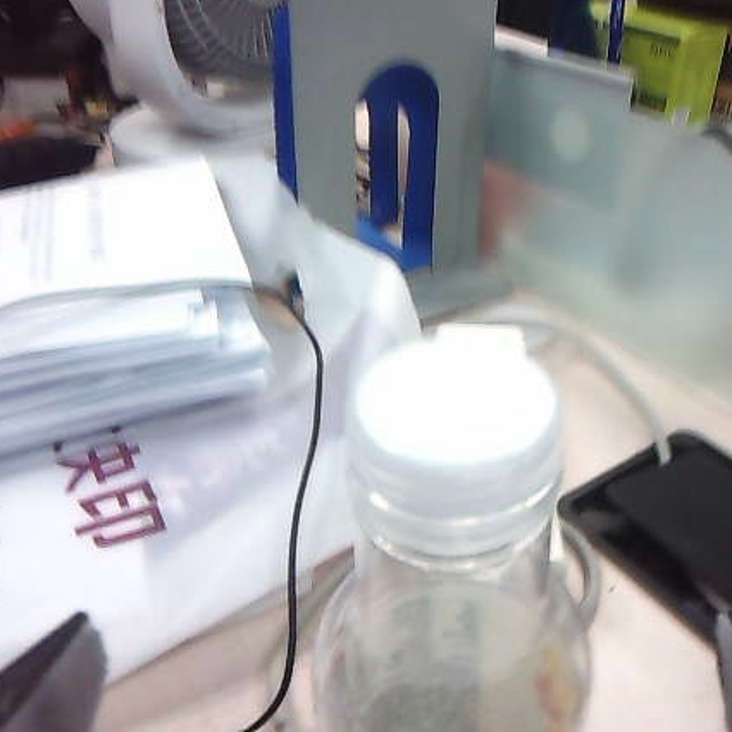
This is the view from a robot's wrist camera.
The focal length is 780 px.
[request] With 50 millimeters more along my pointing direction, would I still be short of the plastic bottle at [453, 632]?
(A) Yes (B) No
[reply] B
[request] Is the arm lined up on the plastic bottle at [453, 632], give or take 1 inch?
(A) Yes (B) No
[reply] B
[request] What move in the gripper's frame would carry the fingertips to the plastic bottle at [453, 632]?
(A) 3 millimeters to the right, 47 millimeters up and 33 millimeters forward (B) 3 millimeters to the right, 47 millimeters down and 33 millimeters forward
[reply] B
